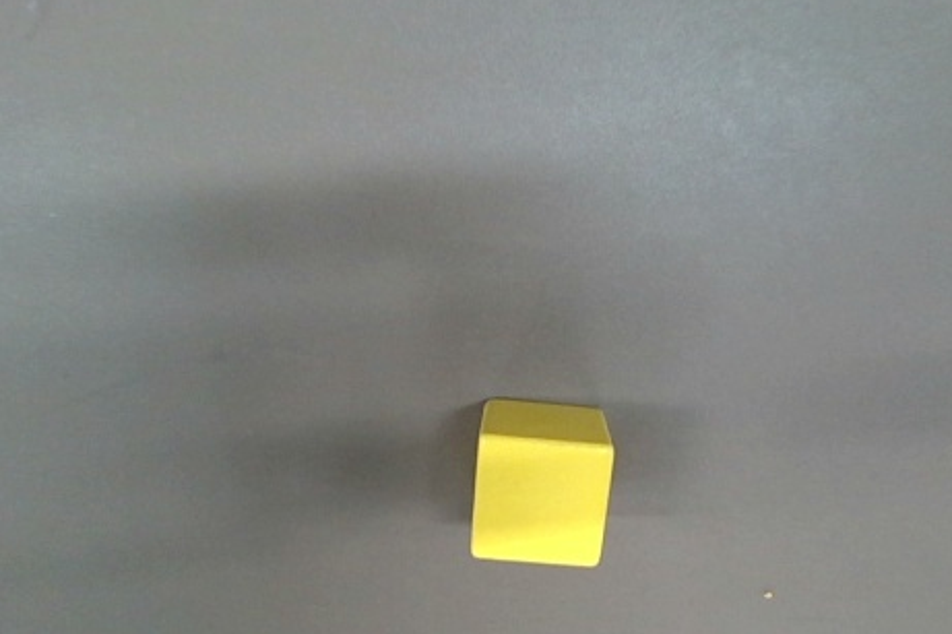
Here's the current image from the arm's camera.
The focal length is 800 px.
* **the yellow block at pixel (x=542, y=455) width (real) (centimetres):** 4.9
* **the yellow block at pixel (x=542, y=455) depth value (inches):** 11.4
